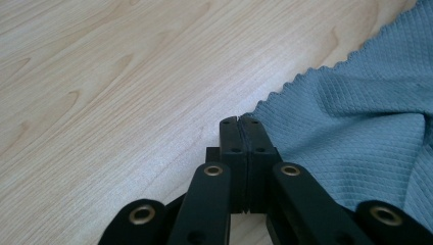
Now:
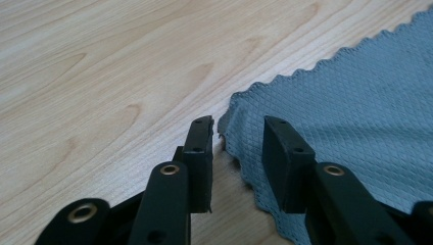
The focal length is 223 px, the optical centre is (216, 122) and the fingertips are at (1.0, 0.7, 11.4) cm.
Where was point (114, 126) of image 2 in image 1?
[59, 108]
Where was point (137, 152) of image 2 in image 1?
[78, 124]
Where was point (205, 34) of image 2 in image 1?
[127, 33]
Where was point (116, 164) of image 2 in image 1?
[62, 135]
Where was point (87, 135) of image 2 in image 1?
[36, 118]
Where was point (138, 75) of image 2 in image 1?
[75, 69]
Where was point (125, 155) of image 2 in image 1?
[68, 127]
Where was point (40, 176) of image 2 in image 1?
[0, 153]
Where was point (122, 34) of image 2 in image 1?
[60, 40]
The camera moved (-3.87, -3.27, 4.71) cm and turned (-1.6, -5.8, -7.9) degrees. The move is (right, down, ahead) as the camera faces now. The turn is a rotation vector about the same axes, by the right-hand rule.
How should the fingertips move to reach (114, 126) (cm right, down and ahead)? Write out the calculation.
Match in image 1: (59, 108)
Lens distortion: small
Corrected for the turn = (59, 108) rotated by (1.6, 5.8, 7.9) degrees = (94, 84)
Disparity in y = 84 - 126 = -42 px
Pixels from centre = 84 - 122 = -38 px
Depth = (focal length * move down - pixels from centre * move ahead) / disparity = (223 * (-3.27) - (-38) * 4.71) / (-42) = (-729.21 - (-178.98)) / (-42) = -550.23 / (-42) = 13.1 cm
Right of the camera = (x - centre x) * depth / focal length = (114 - 216) * 13.1 / 223 = -6.0 cm
Down from the camera = (y - centre y) * depth / focal length = (126 - 122) * 13.1 / 223 = 0.2 cm
From the fingertips = (right, down, depth) - fingertips = (-6.0, 0.2, 13.1) - (1.0, 0.7, 11.4) = (-7.0, -0.5, 1.7) cm
Between the fingers? no
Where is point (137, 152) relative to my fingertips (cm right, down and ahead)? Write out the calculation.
Match in image 1: (78, 124)
Lens distortion: small
Corrected for the turn = (78, 124) rotated by (1.6, 5.8, 7.9) degrees = (109, 101)
Disparity in y = 101 - 152 = -51 px
Pixels from centre = 101 - 122 = -21 px
Depth = (focal length * move down - pixels from centre * move ahead) / disparity = (223 * (-3.27) - (-21) * 4.71) / (-51) = (-729.21 - (-98.91)) / (-51) = -630.3 / (-51) = 12.4 cm
Right of the camera = (x - centre x) * depth / focal length = (137 - 216) * 12.4 / 223 = -4.4 cm
Down from the camera = (y - centre y) * depth / focal length = (152 - 122) * 12.4 / 223 = 1.7 cm
From the fingertips = (right, down, depth) - fingertips = (-4.4, 1.7, 12.4) - (1.0, 0.7, 11.4) = (-5.4, 1.0, 1.0) cm
Between the fingers? no
